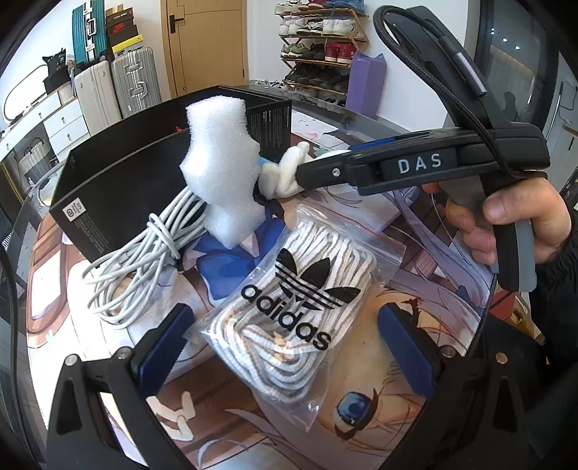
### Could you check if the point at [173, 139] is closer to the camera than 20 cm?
yes

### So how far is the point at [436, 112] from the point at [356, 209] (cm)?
139.6 cm

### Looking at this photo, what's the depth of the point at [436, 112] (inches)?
38.0 in

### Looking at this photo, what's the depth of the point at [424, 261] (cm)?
13.7 cm

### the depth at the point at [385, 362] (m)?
0.095 m

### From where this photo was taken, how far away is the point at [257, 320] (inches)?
3.5 in

